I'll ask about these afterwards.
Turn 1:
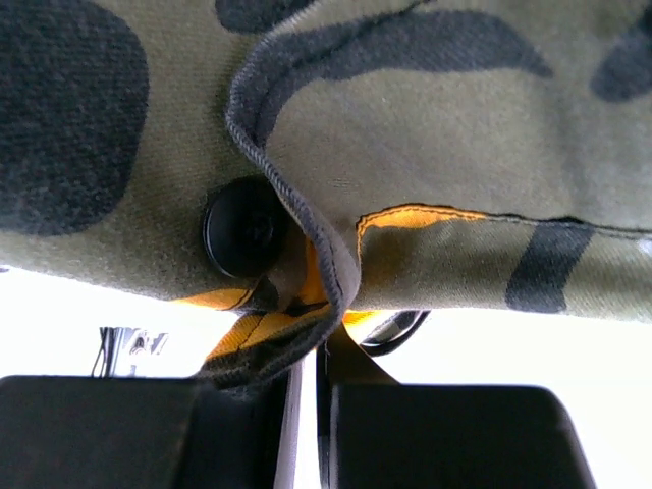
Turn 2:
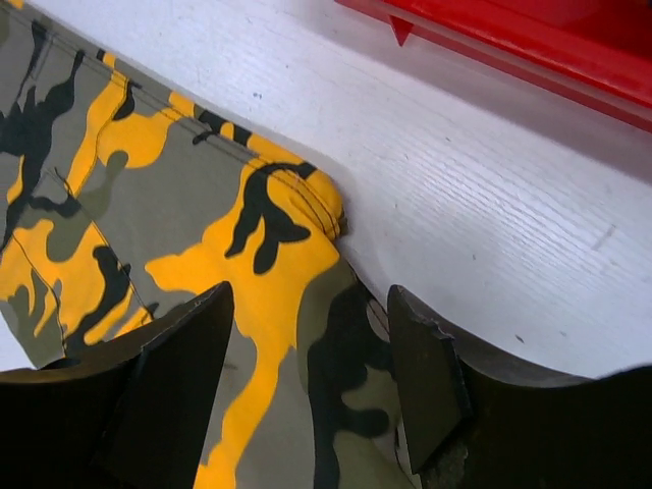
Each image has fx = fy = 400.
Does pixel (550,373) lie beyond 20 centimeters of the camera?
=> No.
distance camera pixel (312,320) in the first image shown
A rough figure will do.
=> 10 centimeters.
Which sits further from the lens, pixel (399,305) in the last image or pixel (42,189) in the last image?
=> Pixel (42,189) in the last image.
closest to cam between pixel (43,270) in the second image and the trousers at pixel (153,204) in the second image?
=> The trousers at pixel (153,204) in the second image.
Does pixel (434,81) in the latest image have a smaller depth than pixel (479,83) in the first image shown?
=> No.
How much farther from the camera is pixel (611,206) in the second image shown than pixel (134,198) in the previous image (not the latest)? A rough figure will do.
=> 12 centimeters.
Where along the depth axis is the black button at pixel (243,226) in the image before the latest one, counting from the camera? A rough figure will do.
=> 10 centimeters.
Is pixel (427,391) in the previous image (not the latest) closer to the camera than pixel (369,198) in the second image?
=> Yes.
